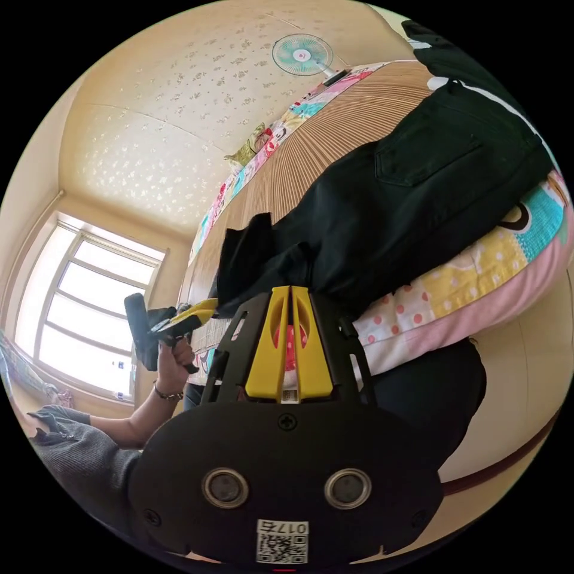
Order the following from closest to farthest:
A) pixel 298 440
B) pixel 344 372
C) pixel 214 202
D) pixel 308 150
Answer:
pixel 298 440 → pixel 344 372 → pixel 308 150 → pixel 214 202

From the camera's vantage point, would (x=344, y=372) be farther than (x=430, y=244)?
No

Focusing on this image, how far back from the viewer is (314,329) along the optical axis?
8.6 cm

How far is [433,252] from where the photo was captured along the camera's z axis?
0.101m

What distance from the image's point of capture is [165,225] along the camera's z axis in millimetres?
1626

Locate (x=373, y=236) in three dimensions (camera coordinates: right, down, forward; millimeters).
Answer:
(76, -50, 130)

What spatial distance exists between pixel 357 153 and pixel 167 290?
1994mm

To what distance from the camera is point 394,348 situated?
0.128 meters

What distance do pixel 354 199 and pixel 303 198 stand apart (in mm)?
115

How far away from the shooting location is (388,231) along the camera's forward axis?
0.399 feet

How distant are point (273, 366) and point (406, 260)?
128 mm

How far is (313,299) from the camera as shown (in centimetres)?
10.6

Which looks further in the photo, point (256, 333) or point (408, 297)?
point (408, 297)

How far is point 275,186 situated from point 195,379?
68.3 centimetres

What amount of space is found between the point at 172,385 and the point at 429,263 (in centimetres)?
40.7

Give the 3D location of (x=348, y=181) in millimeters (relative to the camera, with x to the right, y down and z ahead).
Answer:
(76, -136, 168)

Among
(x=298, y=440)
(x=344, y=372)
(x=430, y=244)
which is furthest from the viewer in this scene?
(x=430, y=244)

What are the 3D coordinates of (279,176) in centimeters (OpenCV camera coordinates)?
(-1.9, -35.7, 43.5)

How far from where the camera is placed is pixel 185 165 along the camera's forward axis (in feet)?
3.581

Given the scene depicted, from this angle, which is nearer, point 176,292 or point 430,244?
point 430,244

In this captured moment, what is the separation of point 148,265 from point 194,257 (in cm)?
104.0

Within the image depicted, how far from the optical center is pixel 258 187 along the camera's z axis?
553 millimetres

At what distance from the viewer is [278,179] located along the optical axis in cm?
43.2
